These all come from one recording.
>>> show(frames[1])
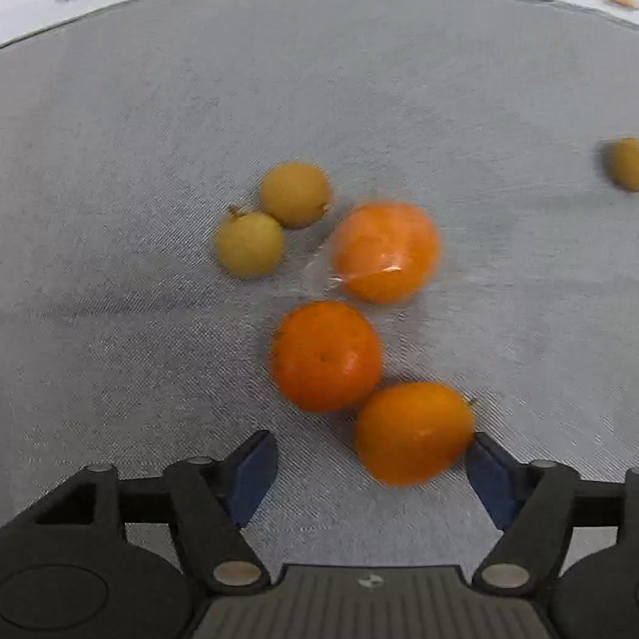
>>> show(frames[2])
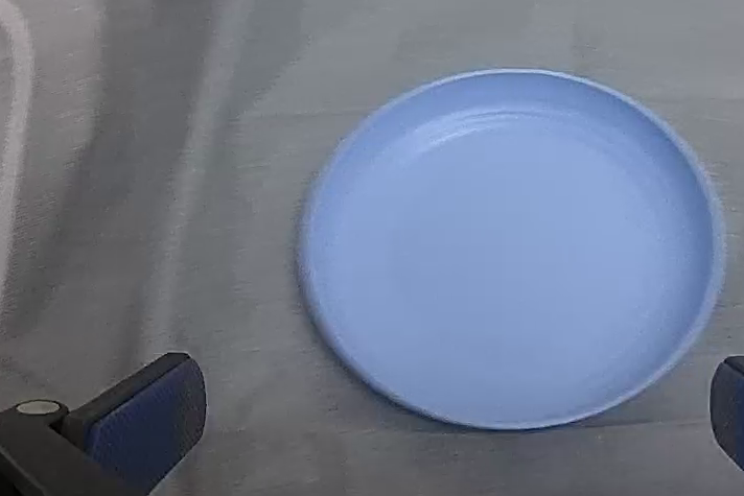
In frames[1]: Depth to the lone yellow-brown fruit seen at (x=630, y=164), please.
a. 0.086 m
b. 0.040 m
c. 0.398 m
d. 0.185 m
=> d
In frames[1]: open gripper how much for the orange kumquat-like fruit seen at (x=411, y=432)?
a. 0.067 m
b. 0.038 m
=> b
